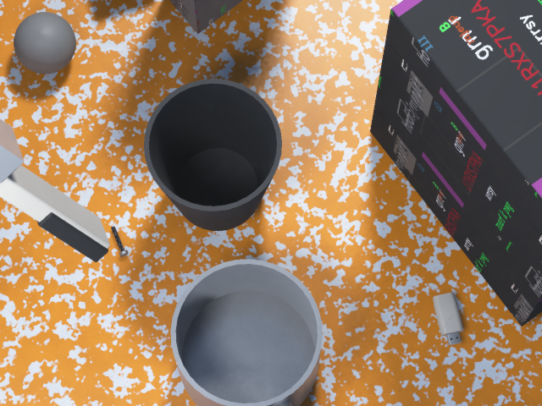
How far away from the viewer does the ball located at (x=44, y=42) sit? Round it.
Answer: about 1.18 m
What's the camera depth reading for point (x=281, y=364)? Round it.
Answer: about 1.16 m
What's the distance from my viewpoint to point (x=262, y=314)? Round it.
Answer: about 1.17 m
